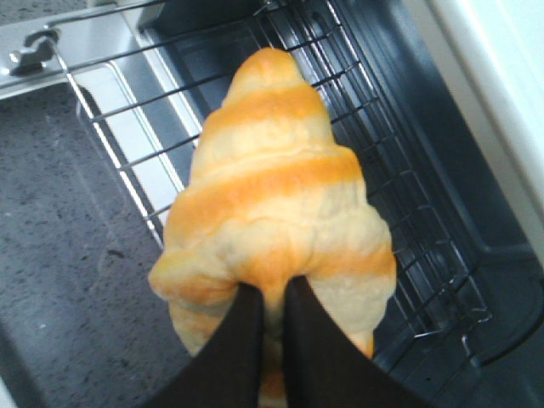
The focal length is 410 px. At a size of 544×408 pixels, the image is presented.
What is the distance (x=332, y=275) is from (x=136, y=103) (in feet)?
0.508

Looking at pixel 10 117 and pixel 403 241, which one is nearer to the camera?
pixel 10 117

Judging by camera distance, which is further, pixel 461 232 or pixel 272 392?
pixel 461 232

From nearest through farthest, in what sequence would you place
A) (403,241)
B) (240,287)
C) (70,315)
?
(240,287), (70,315), (403,241)

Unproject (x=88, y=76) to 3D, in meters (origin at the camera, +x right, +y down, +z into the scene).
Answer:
(-0.096, -0.061, 0.215)

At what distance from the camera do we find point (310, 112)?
0.128m

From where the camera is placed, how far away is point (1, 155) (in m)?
0.221

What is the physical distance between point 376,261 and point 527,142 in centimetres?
5.2

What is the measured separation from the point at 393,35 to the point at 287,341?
274 millimetres

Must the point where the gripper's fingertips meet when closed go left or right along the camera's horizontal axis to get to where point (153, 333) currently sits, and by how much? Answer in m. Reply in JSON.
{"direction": "left", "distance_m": 0.071}

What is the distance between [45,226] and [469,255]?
0.983ft

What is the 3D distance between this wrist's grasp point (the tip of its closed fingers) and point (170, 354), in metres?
0.152

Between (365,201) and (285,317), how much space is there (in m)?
0.048

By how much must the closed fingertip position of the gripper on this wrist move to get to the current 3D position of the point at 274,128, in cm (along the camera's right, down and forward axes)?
(-0.1, -5.1, 0.6)

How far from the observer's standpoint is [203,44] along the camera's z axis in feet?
0.845

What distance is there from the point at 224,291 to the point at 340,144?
0.703ft

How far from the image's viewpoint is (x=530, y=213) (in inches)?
4.76

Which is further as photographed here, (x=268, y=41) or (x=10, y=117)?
(x=268, y=41)

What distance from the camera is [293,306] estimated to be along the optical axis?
95 millimetres

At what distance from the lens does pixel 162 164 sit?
21.7 centimetres

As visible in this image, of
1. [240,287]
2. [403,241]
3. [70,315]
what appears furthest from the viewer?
[403,241]

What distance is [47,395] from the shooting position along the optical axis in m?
0.208

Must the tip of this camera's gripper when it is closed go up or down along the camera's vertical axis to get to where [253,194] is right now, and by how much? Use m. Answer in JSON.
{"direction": "up", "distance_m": 0.032}

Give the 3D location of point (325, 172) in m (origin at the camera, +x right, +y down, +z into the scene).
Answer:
(0.015, -0.006, 0.120)

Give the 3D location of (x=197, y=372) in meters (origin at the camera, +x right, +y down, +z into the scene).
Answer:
(-0.013, 0.030, 0.071)

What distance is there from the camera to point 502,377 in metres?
0.232

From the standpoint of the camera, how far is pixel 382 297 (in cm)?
12.5
